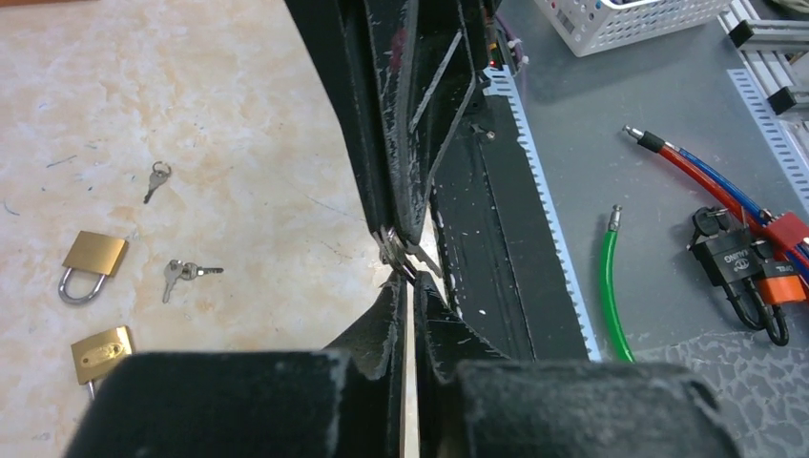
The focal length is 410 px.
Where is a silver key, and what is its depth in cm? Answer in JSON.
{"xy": [158, 176], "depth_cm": 37.6}
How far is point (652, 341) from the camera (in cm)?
39.6
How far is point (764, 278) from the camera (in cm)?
42.8
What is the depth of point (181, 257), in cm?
35.2
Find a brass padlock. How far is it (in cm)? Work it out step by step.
Position in the image: (96, 250)
Opposite edges: (71, 304), (105, 235)
Size in pixels = √((105 - 71)² + (304 - 235)²) = 77 px
True size ≈ 5.8 cm
Distance from the camera = focal length × true size / size in pixels = 410 × 5.8 / 77 = 30.9 cm
